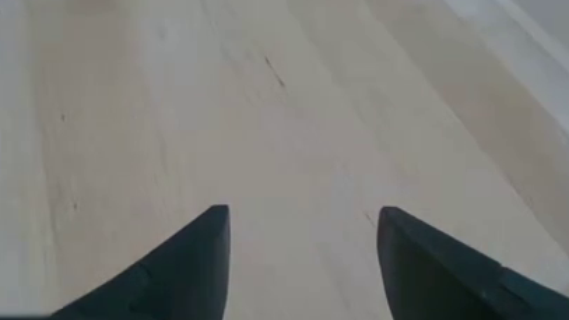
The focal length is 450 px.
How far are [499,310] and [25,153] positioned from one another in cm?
18.3

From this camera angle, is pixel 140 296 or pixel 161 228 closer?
pixel 140 296

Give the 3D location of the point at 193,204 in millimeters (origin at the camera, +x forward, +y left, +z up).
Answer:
(176, 35, -17)

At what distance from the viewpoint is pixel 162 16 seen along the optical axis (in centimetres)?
24.6

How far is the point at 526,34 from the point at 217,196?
20.7cm

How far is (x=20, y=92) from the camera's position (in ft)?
0.664

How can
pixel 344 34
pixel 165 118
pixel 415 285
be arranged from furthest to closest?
pixel 344 34 > pixel 165 118 > pixel 415 285

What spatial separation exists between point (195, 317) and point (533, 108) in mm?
215

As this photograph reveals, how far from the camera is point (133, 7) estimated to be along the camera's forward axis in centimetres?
24.8

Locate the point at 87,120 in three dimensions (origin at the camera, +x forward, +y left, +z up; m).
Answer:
(0.196, 0.087, 0.017)

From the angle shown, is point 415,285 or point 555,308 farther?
point 415,285

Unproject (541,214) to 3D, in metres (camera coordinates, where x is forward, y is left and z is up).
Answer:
(0.190, -0.104, -0.022)

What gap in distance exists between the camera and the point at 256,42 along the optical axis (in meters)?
0.240

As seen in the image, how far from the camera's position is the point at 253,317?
15.2 centimetres

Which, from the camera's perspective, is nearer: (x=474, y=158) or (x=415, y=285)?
(x=415, y=285)

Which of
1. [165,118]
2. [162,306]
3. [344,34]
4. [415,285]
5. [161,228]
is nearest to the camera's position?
[162,306]

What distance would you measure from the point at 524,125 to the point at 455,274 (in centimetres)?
17.4

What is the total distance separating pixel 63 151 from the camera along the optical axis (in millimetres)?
185

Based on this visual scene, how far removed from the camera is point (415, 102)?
223 millimetres

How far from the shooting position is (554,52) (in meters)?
0.259

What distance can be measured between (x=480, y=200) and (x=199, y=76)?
138 millimetres

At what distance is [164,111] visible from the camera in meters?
0.204

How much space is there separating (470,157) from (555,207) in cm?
3.9
